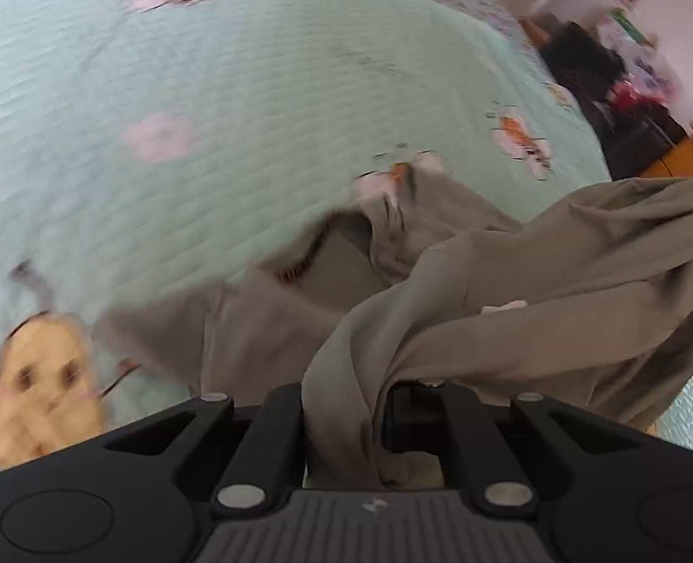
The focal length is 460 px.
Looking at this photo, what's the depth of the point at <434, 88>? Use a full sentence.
Judging by eye, the point at <434, 88> is 58.0cm from the camera.
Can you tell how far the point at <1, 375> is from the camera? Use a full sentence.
The range from the camera to the point at <1, 375> is 18.1cm.
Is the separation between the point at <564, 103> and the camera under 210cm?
yep
